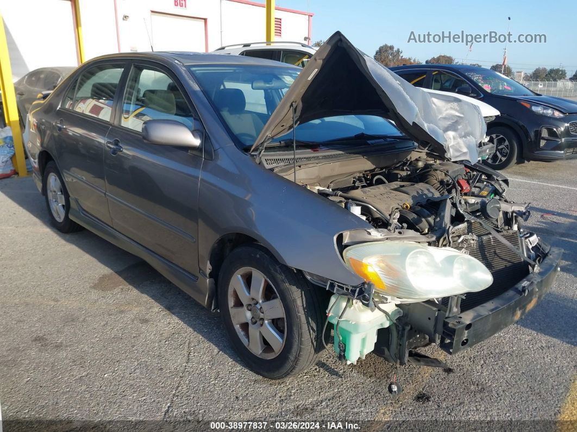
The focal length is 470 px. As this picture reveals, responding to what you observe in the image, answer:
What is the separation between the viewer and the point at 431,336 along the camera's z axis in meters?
2.26

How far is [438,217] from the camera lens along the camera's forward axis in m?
2.69

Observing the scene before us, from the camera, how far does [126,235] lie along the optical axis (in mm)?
3742

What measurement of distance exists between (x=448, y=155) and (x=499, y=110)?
574cm

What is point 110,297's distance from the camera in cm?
371

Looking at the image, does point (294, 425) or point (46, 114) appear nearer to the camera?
point (294, 425)

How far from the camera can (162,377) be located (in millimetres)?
2764

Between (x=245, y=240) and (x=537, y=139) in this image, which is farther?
(x=537, y=139)

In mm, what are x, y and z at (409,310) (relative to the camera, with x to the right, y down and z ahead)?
(598, 463, 2324)

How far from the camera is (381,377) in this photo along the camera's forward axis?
2768mm

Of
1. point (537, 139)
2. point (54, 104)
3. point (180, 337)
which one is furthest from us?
point (537, 139)

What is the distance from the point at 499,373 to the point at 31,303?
11.0 ft

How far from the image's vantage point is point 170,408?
251cm

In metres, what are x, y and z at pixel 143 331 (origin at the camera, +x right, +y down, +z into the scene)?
(-1.00, 0.79, 3.23)

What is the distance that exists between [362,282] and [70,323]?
7.42ft

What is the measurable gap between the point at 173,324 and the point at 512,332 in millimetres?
2347

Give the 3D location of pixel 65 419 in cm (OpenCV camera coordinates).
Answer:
(-115, 105, 243)

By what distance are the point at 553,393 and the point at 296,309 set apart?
1.55 meters

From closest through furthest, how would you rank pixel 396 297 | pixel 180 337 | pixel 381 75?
pixel 396 297 < pixel 381 75 < pixel 180 337

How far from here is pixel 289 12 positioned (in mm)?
19672

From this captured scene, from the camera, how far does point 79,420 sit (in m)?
2.42

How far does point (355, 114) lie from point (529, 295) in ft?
5.22

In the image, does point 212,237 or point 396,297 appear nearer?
point 396,297
